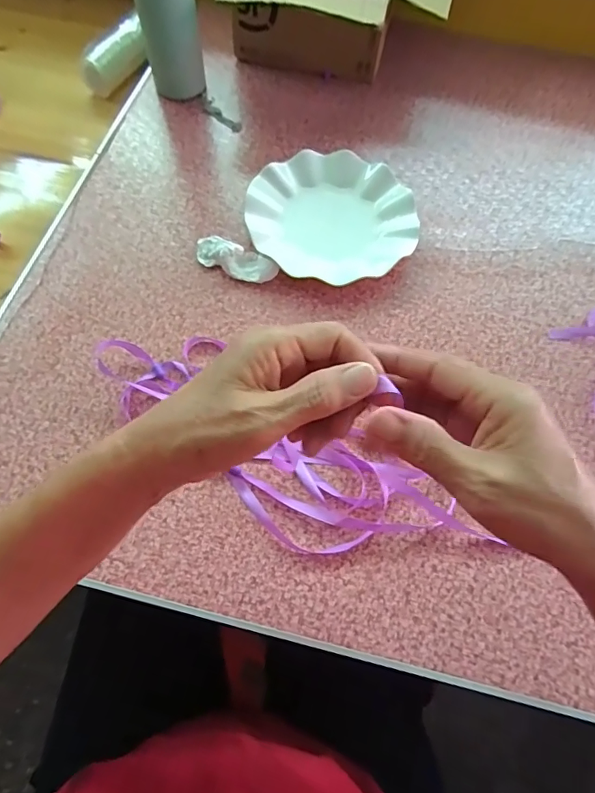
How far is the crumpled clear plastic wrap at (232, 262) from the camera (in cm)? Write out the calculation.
Edges: (196, 244), (275, 277)
Actual span ~ 9.1 cm
Apparent span = sqrt((275 - 196)**2 + (277 - 244)**2) = 86 px
Focal length ~ 460 px
Distance from the camera = focal length * actual span / apparent span = 460 * 9.1 / 86 = 48.7 cm
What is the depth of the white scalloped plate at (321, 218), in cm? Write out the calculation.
Edges: (244, 217), (419, 218)
Actual span ~ 19.5 cm
Apparent span = sqrt((419 - 244)**2 + (218 - 217)**2) = 175 px
Distance from the camera = focal length * actual span / apparent span = 460 * 19.5 / 175 = 51.3 cm
